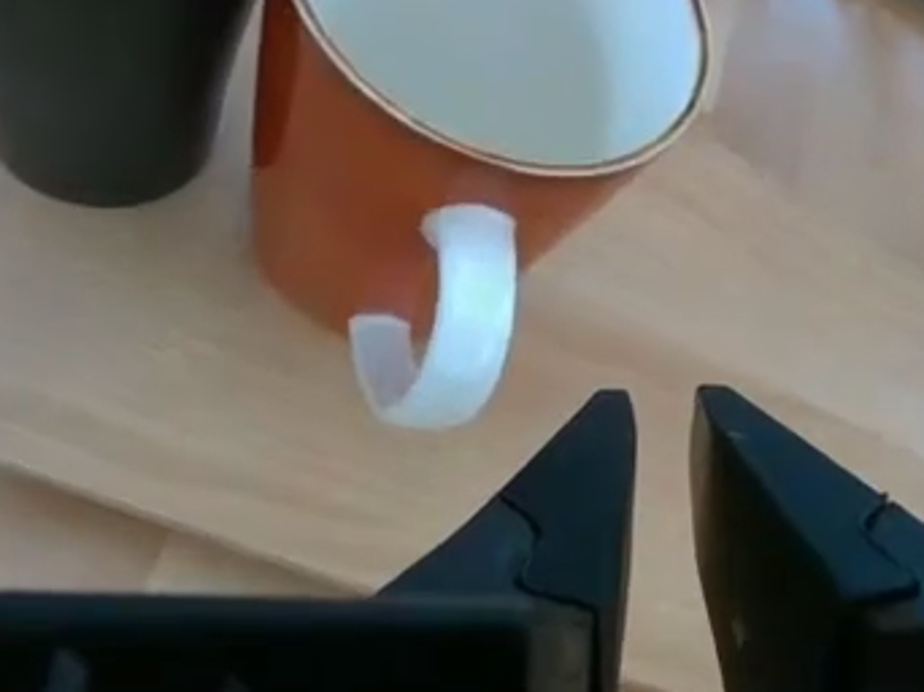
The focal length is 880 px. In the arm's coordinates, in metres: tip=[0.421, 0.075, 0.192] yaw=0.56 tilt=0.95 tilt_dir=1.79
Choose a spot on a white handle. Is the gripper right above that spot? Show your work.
White handle: pixel (428, 396)
Going straight down, the gripper lands at: (337, 630)
Error right in the image: about -0.013 m, after correcting for the viewing angle (in raw pixels, the point is right of the landing spot)
Error up in the image: about 0.025 m
Image right, in the arm's axes = (cos(yaw), sin(yaw)) = (cos(0.56), sin(0.56)) = (0.847, 0.531)
Image up, in the arm's axes = (-sin(yaw), cos(yaw)) = (-0.531, 0.847)
Move = error right * image right + error up * image up = -0.013 * (0.847, 0.531) + 0.025 * (-0.531, 0.847) = (-0.024, 0.014) m
Goal = tip + move = (0.421, 0.075) + (-0.024, 0.014) = (0.397, 0.089) m
Length of the move = sqrt((-0.024)^2 + 0.014^2) = 0.028 m
Lined up (within 0.02 m)? 0.028 >= 0.02, so no
